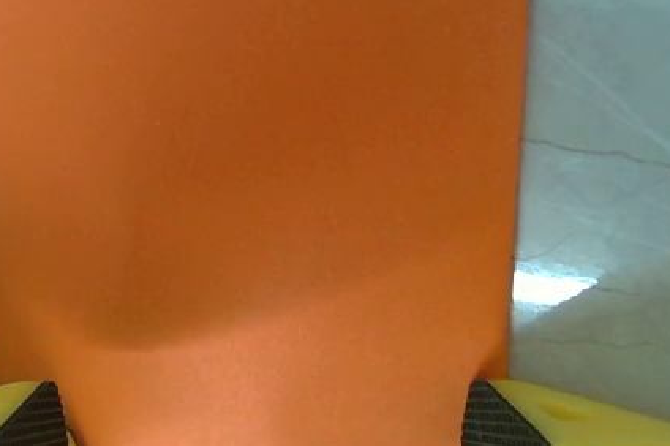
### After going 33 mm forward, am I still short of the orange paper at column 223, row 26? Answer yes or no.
No.

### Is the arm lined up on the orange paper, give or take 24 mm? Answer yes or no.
No.

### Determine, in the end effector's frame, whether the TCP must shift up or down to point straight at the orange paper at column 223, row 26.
Up.

